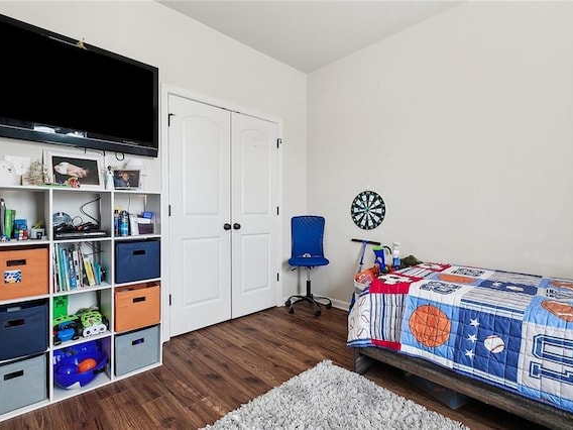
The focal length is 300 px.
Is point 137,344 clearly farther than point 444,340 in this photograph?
Yes

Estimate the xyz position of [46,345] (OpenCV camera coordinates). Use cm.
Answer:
(-140, 77, 179)

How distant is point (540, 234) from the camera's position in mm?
2274

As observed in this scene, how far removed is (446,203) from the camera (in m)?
2.76

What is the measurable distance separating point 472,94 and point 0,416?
3902 mm

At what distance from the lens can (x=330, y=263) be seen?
147 inches

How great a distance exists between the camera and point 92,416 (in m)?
1.71

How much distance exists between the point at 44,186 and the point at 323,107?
2.98m

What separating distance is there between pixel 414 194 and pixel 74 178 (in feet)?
9.37

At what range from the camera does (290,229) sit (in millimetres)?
3803

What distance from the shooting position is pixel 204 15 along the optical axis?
2.80 m

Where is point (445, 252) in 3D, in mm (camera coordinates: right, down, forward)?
(1451, 345, 2770)

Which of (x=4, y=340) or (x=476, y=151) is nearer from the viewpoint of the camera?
(x=4, y=340)

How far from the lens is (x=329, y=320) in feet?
10.6

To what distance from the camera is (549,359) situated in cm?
139

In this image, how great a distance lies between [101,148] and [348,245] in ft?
8.52

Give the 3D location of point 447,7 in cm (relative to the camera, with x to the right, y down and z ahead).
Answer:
(143, -184, 269)

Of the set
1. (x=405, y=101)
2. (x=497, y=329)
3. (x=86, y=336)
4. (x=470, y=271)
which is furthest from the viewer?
(x=405, y=101)

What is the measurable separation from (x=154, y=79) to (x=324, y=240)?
2482 mm

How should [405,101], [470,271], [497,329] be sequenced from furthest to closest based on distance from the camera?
[405,101] > [470,271] > [497,329]

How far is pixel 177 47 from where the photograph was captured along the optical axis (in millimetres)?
2761

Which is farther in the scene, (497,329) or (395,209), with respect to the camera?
(395,209)

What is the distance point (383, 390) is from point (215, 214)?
2.08 m
